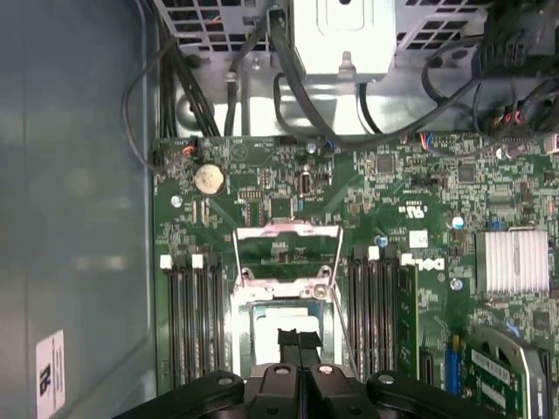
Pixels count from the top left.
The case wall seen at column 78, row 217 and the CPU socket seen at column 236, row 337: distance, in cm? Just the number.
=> 13.5
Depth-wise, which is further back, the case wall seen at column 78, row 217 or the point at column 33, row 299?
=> case wall seen at column 78, row 217
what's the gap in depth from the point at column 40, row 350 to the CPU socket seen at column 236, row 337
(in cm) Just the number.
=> 11.5
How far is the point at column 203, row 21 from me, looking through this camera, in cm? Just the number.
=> 21.0
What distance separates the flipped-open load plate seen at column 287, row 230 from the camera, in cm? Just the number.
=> 24.0
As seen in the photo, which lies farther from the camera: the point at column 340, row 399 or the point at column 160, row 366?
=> point at column 160, row 366
